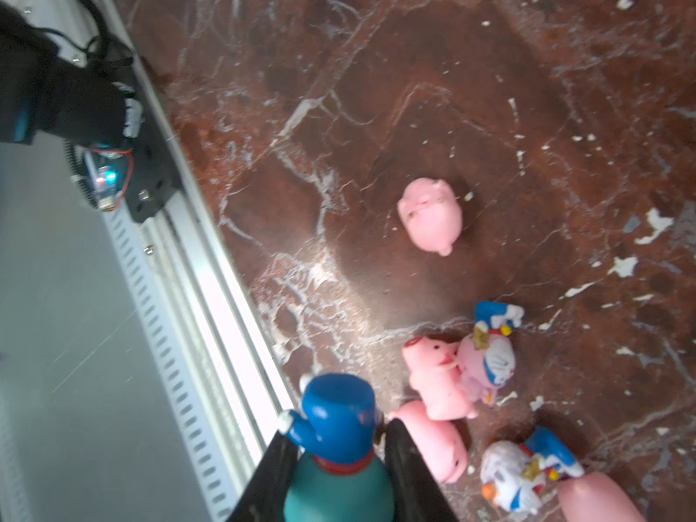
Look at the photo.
[INFO] pixel [589, 238] or pixel [299, 446] nearer camera: pixel [299, 446]
[INFO] the teal-capped figurine at [338, 487] camera range (inches): 2.8
[INFO] pixel [228, 118] depth estimate (inches): 10.2
[INFO] camera depth of pixel [482, 349] (inches): 6.2
[INFO] viewer distance to pixel [26, 95] (inches): 8.2
